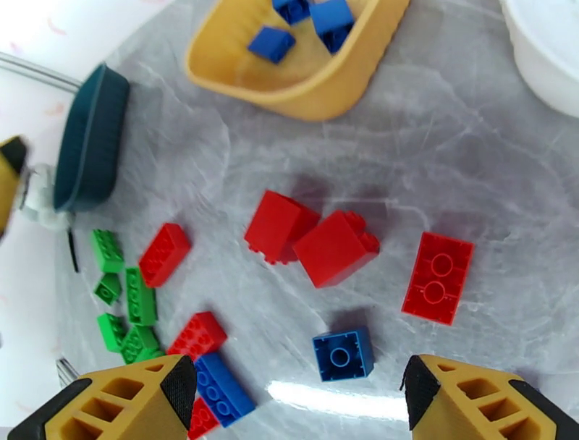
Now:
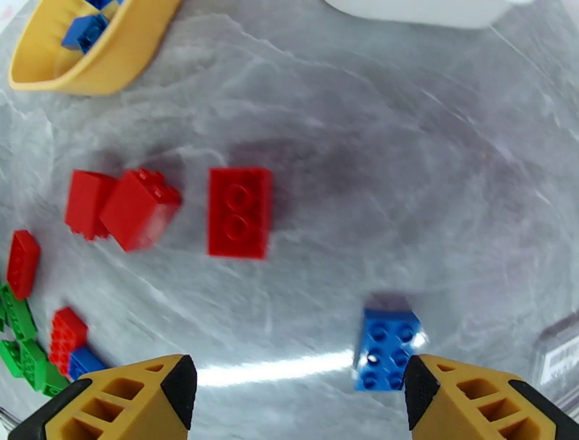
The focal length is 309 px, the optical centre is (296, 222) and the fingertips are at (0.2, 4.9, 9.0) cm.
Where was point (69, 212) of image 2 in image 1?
[251, 228]
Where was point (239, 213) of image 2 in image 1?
[440, 279]
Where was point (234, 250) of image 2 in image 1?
[426, 311]
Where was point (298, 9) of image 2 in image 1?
[503, 85]
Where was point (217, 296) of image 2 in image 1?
[387, 345]
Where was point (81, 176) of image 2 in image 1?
[275, 199]
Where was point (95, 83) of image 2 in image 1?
[302, 109]
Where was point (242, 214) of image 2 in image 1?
[443, 281]
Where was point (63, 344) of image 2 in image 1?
[193, 344]
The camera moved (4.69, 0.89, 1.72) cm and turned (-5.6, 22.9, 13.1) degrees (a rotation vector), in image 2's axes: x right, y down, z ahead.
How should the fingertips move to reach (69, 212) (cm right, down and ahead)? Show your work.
In image 1: (251, 228)
Lens distortion: too large to triangulate
Depth ~ 16.4 cm
Right of the camera ~ -15.6 cm
Down from the camera ~ -0.7 cm
From the fingertips = (right, down, depth) - fingertips = (-15.6, -0.7, 16.4) - (0.2, 4.9, 9.0) = (-15.8, -5.6, 7.4) cm
Between the fingers? no
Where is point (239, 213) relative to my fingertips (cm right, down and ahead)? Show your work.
In image 1: (440, 279)
Lens distortion: too large to triangulate
Depth ~ 16.1 cm
Right of the camera = (x - centre x) * depth / focal length = (239 - 296) * 16.1 / 309 = -3.0 cm
Down from the camera = (y - centre y) * depth / focal length = (213 - 222) * 16.1 / 309 = -0.5 cm
From the fingertips = (right, down, depth) - fingertips = (-3.0, -0.5, 16.1) - (0.2, 4.9, 9.0) = (-3.2, -5.4, 7.1) cm
Between the fingers? no
